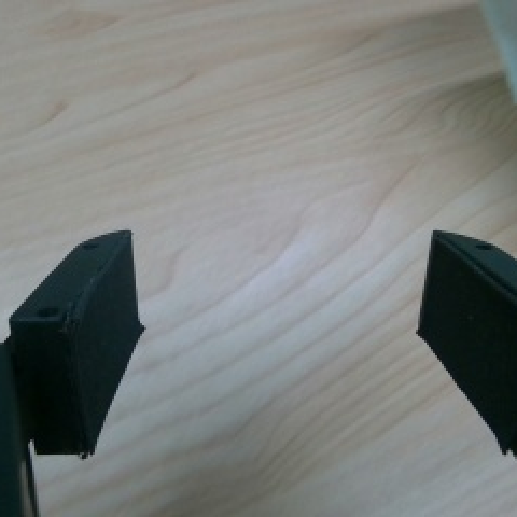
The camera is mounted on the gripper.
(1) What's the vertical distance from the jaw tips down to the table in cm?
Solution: The tips are 5 centimetres up.
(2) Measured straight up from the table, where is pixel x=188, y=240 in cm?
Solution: It's 0 centimetres up.
